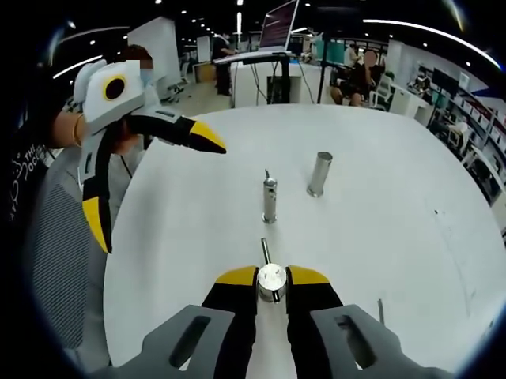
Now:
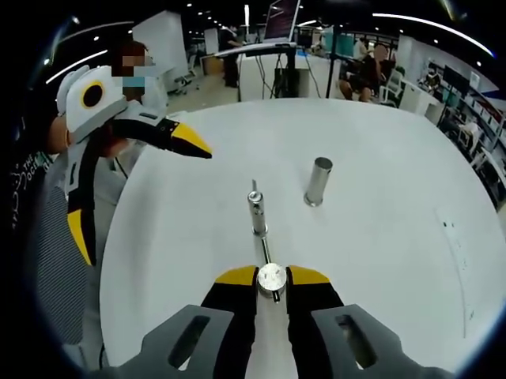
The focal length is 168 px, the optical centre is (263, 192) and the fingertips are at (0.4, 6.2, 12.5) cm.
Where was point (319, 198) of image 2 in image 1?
[320, 190]
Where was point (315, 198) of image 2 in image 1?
[317, 189]
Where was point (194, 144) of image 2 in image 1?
[210, 140]
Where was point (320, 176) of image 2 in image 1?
[322, 168]
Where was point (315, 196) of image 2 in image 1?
[316, 187]
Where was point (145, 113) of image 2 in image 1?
[162, 111]
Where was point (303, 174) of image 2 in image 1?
[304, 169]
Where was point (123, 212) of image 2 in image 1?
[130, 210]
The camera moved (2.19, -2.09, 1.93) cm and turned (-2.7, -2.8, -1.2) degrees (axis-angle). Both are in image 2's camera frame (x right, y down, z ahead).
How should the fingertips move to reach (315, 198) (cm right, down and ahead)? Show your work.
Match in image 1: (317, 189)
Lens distortion: small
Without the rotation = (317, 189) rotated by (2.7, 2.8, 1.2) degrees = (326, 182)
Shift in y = 182 - 198 = -16 px
Pixels from centre = 182 - 192 = -10 px
Depth = (focal length × move down - pixels from centre × move ahead) / shift = (168 × (-2.09) - (-10) × 1.93) / (-16) = (-351.12 - (-19.3)) / (-16) = -331.82 / (-16) = 20.7 cm
Right of the camera ≈ 6.7 cm
Down from the camera ≈ 0.8 cm
Offset = (right, down, depth) - fingertips = (6.7, 0.8, 20.7) - (0.4, 6.2, 12.5) = (6.3, -5.4, 8.2) cm
Between the fingers? no
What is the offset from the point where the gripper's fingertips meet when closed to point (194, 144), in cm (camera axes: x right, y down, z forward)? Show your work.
Match in image 1: (210, 140)
Lens distortion: too large to triangulate
Depth ≈ 14.3 cm
Right of the camera ≈ -6.5 cm
Down from the camera ≈ -4.5 cm
Offset = (right, down, depth) - fingertips = (-6.5, -4.5, 14.3) - (0.4, 6.2, 12.5) = (-6.9, -10.7, 1.8) cm
Between the fingers? no
